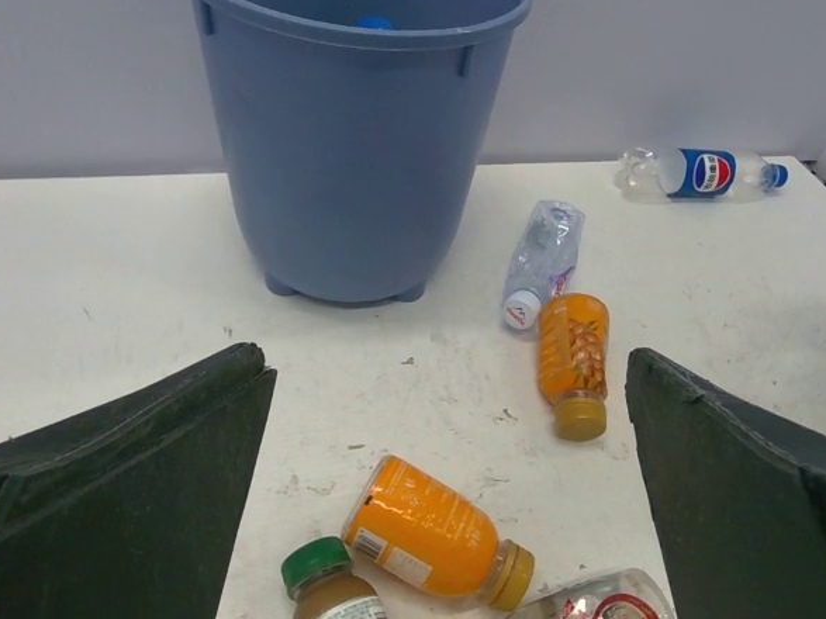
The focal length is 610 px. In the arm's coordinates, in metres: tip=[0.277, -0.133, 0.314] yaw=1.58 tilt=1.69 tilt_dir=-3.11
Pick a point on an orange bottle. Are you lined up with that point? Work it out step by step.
Orange bottle: pixel (574, 317)
Where the gripper would land if lowered straight down: below the image
Error right in the image ≈ 0.135 m
Error up in the image ≈ 0.255 m
Image right, in the arm's axes = (cos(yaw), sin(yaw)) = (cos(1.58), sin(1.58)) = (-0.009, 1.000)
Image up, in the arm's axes = (-sin(yaw), cos(yaw)) = (-1.000, -0.009)
Move = error right * image right + error up * image up = 0.135 * (-0.009, 1.000) + 0.255 * (-1.000, -0.009) = (-0.256, 0.133) m
New position = tip + move = (0.277, -0.133) + (-0.256, 0.133) = (0.021, 0.000) m
Length of the move = sqrt((-0.256)^2 + 0.133^2) = 0.288 m
Lined up (within 0.02 m)? 0.288 >= 0.02, so no
